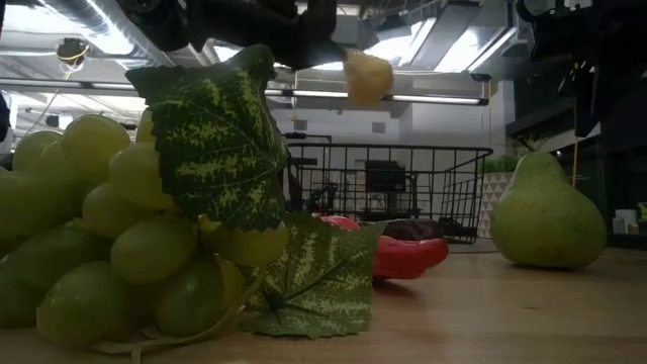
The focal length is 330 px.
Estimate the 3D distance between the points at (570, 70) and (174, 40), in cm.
50.2
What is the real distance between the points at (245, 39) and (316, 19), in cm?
9.3
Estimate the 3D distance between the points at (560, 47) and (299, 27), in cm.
31.6
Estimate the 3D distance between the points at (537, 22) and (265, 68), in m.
0.347
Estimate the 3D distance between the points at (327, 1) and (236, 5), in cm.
10.3
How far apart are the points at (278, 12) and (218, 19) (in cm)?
7.8
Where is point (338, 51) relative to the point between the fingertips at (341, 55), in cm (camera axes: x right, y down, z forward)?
-0.5, 0.1, -1.7
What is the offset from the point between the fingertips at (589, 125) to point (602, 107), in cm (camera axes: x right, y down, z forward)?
-1.0, -1.4, -2.8
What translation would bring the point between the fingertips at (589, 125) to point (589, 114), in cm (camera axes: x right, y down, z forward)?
2.0, -1.7, 2.5
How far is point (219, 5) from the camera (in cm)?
36.3
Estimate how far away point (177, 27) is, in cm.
38.2
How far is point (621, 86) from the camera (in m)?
0.326
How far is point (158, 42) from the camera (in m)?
0.395
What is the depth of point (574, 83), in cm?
40.5
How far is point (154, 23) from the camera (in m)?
0.364
